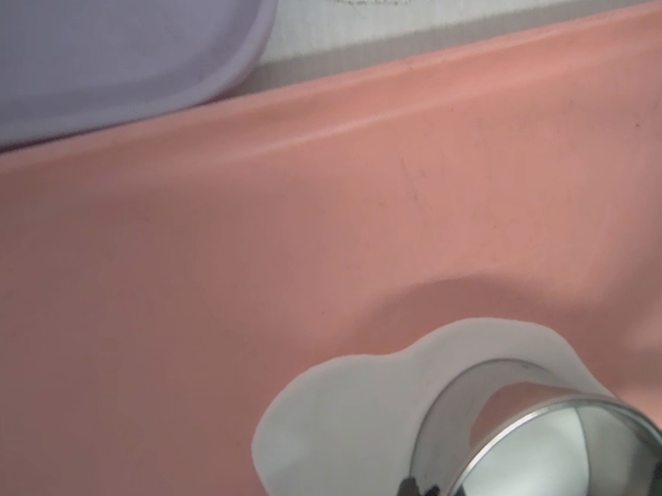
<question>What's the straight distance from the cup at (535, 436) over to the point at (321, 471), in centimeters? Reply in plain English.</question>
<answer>Close to 6.5 cm.</answer>
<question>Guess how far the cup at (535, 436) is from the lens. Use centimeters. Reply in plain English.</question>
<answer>Its depth is about 10.9 cm.</answer>
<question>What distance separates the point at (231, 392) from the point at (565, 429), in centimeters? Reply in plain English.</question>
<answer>That's roughly 9.9 cm.</answer>
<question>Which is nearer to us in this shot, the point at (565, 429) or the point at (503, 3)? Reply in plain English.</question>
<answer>The point at (565, 429).</answer>
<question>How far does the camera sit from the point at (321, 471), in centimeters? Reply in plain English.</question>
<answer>About 11.8 cm from the camera.</answer>
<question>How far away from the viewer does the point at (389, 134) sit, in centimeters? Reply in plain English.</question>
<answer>It's about 12.2 cm away.</answer>
